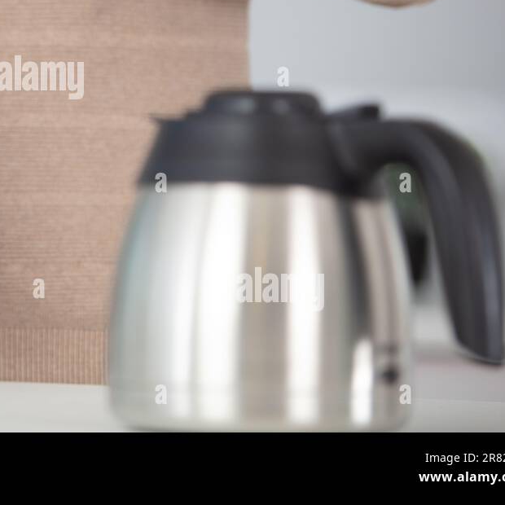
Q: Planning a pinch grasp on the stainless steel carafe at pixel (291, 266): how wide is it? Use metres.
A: 0.21 m
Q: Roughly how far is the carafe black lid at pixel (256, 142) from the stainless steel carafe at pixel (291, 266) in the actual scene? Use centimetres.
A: 7 cm
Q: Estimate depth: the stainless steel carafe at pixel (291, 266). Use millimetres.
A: 849 mm
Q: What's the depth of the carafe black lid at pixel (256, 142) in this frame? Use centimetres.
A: 85 cm
